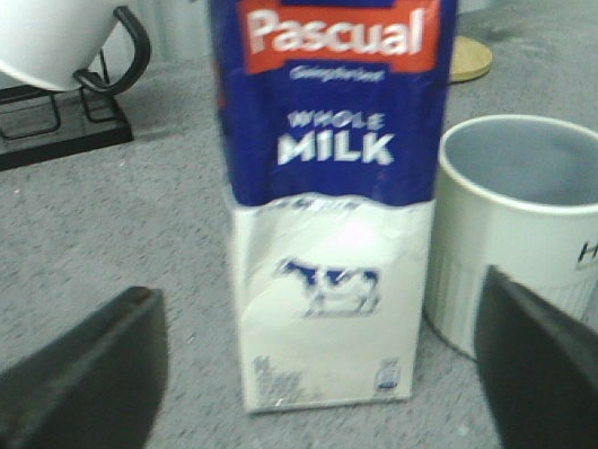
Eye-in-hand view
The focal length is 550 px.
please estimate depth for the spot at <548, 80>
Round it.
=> About 54 cm.
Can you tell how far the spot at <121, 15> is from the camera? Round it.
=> Around 38 cm.
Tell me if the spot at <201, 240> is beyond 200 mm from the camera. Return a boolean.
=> True
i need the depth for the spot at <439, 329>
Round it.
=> It's about 28 cm away.
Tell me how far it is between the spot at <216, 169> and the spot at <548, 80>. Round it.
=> 35 cm
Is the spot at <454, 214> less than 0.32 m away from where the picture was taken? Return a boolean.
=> True
